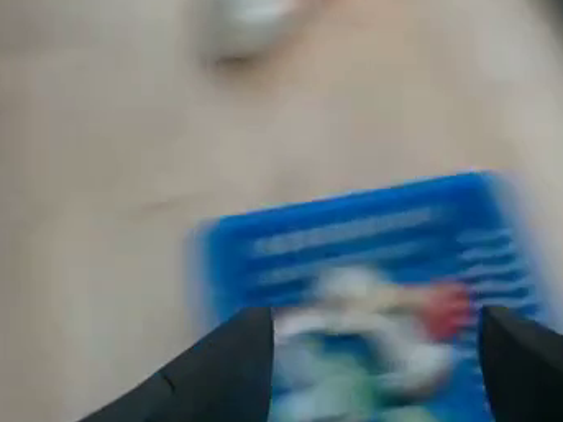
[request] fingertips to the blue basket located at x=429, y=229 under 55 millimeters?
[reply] no
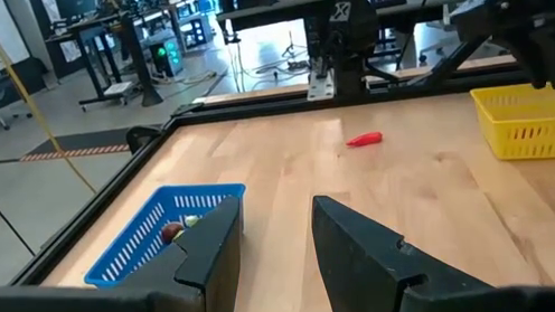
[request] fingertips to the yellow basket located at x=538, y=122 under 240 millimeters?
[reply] no
